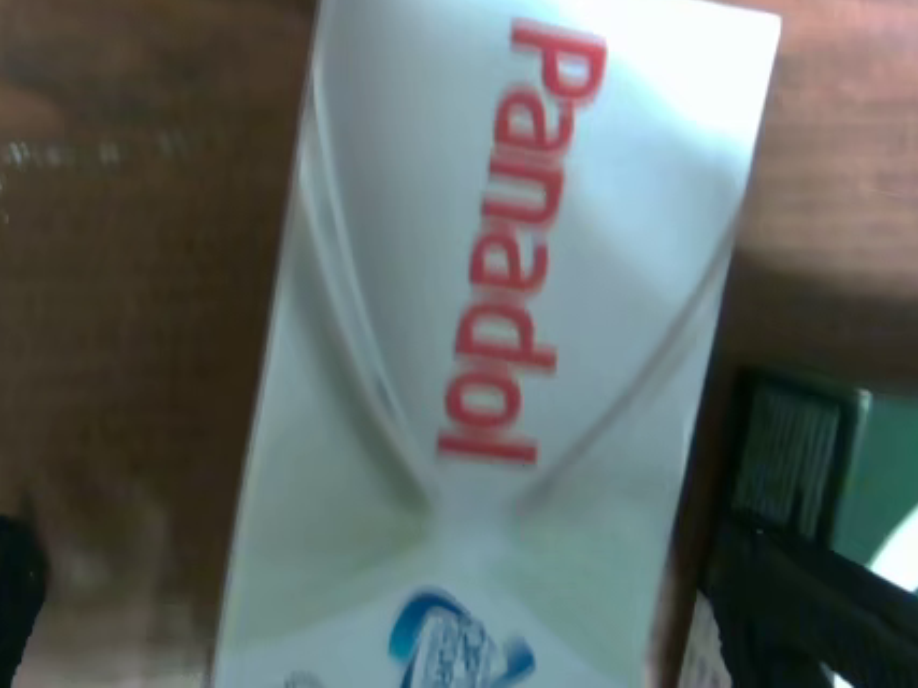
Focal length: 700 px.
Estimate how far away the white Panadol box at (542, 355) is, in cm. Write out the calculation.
Actual size: about 4.8 cm
Edge pixels: (277, 303), (698, 387)
Size in the image = sqrt((698 - 277)^2 + (387 - 303)^2) = 429 px
Distance from the camera = focal length * actual size / size in the image = 700 * 4.8 / 429 = 7.8 cm
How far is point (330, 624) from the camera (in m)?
0.076
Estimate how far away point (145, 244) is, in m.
0.095
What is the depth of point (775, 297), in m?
0.107
